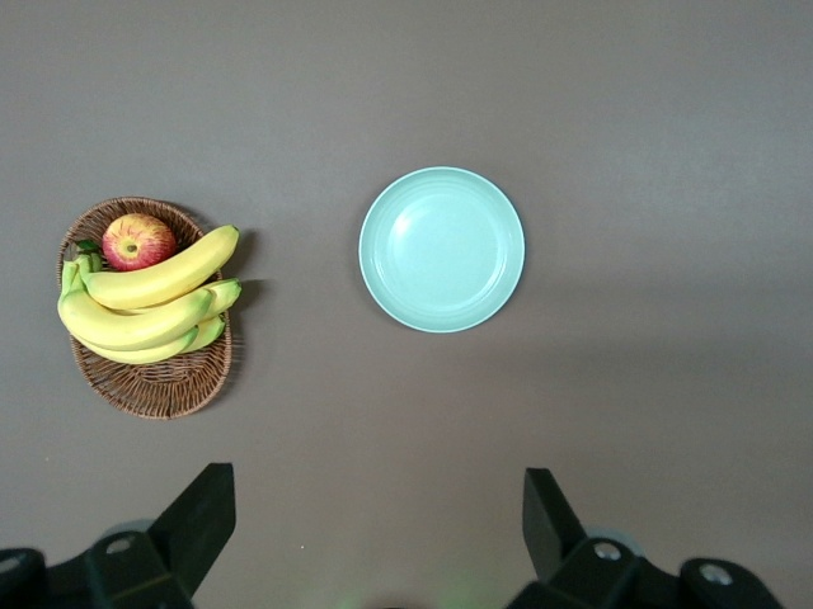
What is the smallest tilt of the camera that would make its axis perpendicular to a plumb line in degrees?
81°

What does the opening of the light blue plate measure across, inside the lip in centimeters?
19 cm

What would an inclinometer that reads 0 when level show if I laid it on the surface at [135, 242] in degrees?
11°

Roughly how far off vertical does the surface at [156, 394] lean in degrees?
59°

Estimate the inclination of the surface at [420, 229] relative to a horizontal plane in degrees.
1°

